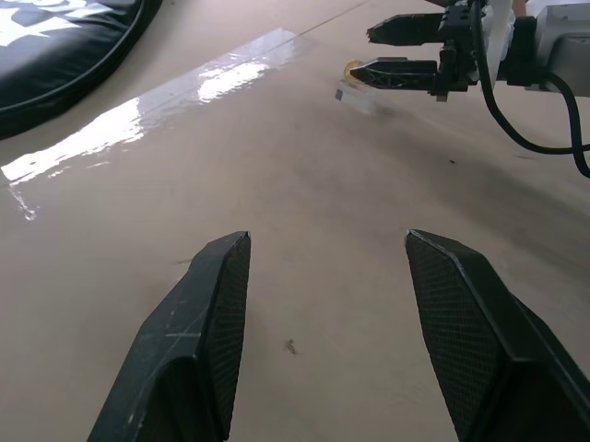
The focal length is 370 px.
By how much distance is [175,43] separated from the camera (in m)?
0.373

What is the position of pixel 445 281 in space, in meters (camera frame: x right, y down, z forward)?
(0.032, 0.013, 0.078)

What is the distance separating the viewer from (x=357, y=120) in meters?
0.324

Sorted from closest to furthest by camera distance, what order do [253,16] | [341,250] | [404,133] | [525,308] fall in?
1. [525,308]
2. [341,250]
3. [404,133]
4. [253,16]

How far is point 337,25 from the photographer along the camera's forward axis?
1.446 feet

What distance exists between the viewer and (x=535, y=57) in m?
0.247

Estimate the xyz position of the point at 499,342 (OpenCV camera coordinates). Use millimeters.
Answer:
(33, 20, 59)

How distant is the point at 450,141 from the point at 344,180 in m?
0.111

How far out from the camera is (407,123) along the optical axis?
0.324 meters

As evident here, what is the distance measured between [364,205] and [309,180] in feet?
0.148

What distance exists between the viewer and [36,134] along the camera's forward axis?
10.73 inches

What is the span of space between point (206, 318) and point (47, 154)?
10.49 inches

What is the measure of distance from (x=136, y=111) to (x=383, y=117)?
0.697 ft

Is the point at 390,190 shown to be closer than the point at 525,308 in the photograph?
No

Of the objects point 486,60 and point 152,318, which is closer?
point 152,318

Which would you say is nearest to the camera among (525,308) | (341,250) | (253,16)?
(525,308)

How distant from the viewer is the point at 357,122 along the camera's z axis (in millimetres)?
322

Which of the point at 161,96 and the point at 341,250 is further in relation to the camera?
the point at 161,96

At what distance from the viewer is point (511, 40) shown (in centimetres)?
24.5

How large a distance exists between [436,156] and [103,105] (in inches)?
11.06

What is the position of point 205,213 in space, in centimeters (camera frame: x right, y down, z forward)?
(-6.0, -0.6, 24.1)

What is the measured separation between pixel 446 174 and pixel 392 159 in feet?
0.145

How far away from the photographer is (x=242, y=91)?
335 mm
